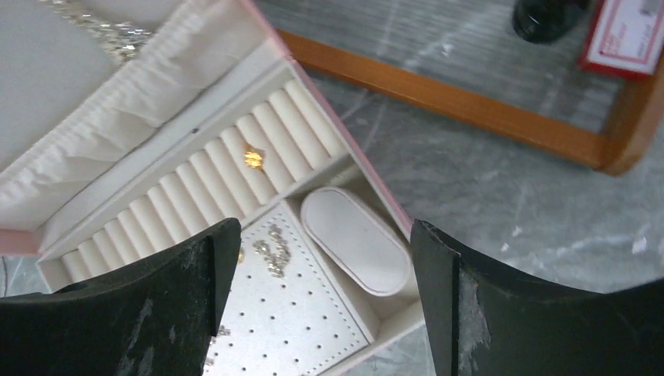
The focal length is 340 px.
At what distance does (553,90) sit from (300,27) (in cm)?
20.4

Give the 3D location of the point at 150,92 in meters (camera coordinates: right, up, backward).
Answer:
(-0.103, 0.052, -0.185)

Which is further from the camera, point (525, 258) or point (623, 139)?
point (525, 258)

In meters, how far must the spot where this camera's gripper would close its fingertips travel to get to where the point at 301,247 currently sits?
0.06

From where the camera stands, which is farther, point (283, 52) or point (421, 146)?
point (421, 146)

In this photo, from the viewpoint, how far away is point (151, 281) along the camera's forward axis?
83 mm

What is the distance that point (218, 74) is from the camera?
0.677ft

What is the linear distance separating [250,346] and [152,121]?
149mm

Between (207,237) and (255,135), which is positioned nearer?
(207,237)

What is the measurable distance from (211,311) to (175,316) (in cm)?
2.8

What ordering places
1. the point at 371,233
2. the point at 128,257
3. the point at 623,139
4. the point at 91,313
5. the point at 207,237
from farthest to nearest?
the point at 128,257 > the point at 623,139 > the point at 371,233 > the point at 207,237 > the point at 91,313

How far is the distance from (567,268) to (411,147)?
141 millimetres

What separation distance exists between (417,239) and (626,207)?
0.650 feet

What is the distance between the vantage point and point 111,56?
0.551ft

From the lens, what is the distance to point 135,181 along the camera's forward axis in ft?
0.74

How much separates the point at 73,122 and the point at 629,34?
33.2 centimetres

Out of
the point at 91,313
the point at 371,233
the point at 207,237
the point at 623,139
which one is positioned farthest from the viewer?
the point at 623,139

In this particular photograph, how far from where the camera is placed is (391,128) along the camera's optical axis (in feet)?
0.89

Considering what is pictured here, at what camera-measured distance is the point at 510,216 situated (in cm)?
25.0

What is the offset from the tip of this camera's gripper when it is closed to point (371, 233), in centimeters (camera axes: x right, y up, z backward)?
(2.4, -0.7, -3.5)

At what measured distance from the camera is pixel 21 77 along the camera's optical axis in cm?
15.6

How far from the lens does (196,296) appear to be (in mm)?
108

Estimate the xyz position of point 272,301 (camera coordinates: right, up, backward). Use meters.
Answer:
(-0.040, -0.069, -0.204)

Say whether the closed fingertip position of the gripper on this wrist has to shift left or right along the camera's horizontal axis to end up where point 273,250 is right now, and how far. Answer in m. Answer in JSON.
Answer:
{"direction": "left", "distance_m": 0.033}

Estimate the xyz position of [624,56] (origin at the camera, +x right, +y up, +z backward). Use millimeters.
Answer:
(179, 82, -210)

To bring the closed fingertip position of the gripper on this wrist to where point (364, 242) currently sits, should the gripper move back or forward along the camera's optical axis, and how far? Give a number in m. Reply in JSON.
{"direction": "forward", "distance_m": 0.036}

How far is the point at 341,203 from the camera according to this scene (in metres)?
0.19
